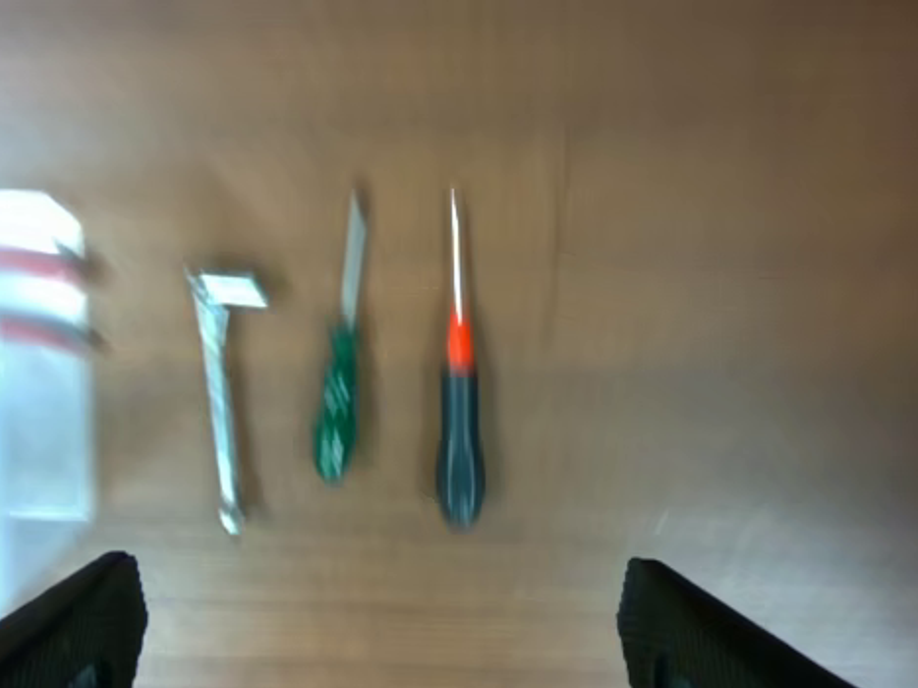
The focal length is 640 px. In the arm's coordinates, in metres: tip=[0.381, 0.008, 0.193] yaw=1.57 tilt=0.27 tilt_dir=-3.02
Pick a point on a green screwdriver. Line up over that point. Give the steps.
Green screwdriver: at (337, 415)
Going straight down, the gripper lands at: (397, 355)
Gap right in the image ≈ -0.027 m
Gap up in the image ≈ -0.026 m
Image right, in the arm's axes = (cos(yaw), sin(yaw)) = (cos(1.57), sin(1.57)) = (0.001, 1.000)
Image up, in the arm's axes = (-sin(yaw), cos(yaw)) = (-1.000, 0.001)
Move = gap right × image right + gap up × image up = -0.027 × (0.001, 1.000) + (-0.026) × (-1.000, 0.001) = (0.026, -0.027) m
New position = tip + move = (0.381, 0.008) + (0.026, -0.027) = (0.407, -0.019) m
Length of the move = √(0.026² + (-0.027)²) = 0.037 m
Already lined up (within 0.02 m)? 0.037 ≥ 0.02, so no
